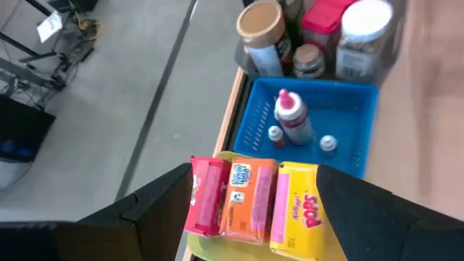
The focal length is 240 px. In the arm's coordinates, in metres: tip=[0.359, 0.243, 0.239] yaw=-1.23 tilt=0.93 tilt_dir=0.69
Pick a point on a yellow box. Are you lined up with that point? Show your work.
Yellow box: pixel (299, 220)
Spot straight below the gripper: (298, 208)
Offset right in the picture ~ -0.001 m
Offset up in the picture ~ -0.008 m
Picture right, in the arm's axes = (cos(yaw), sin(yaw)) = (cos(-1.23), sin(-1.23)) = (0.334, -0.942)
Picture up, in the arm's axes = (-sin(yaw), cos(yaw)) = (0.942, 0.334)
Move = offset right * picture right + offset up * picture up = -0.001 * (0.334, -0.942) + (-0.008) * (0.942, 0.334) = (-0.008, -0.002) m
Target = tip + move = (0.359, 0.243) + (-0.008, -0.002) = (0.351, 0.241) m
Length of the move = sqrt((-0.008)**2 + (-0.002)**2) = 0.008 m
Lined up (within 0.02 m)? 0.008 < 0.02, so yes
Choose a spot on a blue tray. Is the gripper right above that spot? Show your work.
Blue tray: pixel (341, 101)
Spot straight below the gripper: (298, 208)
Offset right in the picture ~ 0.056 m
Offset up in the picture ~ 0.147 m
Picture right, in the arm's axes = (cos(yaw), sin(yaw)) = (cos(-1.23), sin(-1.23)) = (0.334, -0.942)
Picture up, in the arm's axes = (-sin(yaw), cos(yaw)) = (0.942, 0.334)
Move = offset right * picture right + offset up * picture up = 0.056 * (0.334, -0.942) + 0.147 * (0.942, 0.334) = (0.157, -0.004) m
Target = tip + move = (0.359, 0.243) + (0.157, -0.004) = (0.516, 0.239) m
Length of the move = sqrt(0.157**2 + (-0.004)**2) = 0.157 m
Lined up (within 0.02 m)? 0.157 >= 0.02, so no
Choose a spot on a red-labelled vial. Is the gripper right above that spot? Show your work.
Red-labelled vial: pixel (274, 131)
Spot straight below the gripper: (298, 208)
Offset right in the picture ~ -0.030 m
Offset up in the picture ~ 0.112 m
Picture right, in the arm's axes = (cos(yaw), sin(yaw)) = (cos(-1.23), sin(-1.23)) = (0.334, -0.942)
Picture up, in the arm's axes = (-sin(yaw), cos(yaw)) = (0.942, 0.334)
Move = offset right * picture right + offset up * picture up = -0.030 * (0.334, -0.942) + 0.112 * (0.942, 0.334) = (0.095, 0.066) m
Target = tip + move = (0.359, 0.243) + (0.095, 0.066) = (0.454, 0.309) m
Length of the move = sqrt(0.095**2 + 0.066**2) = 0.116 m
Lined up (within 0.02 m)? 0.116 >= 0.02, so no
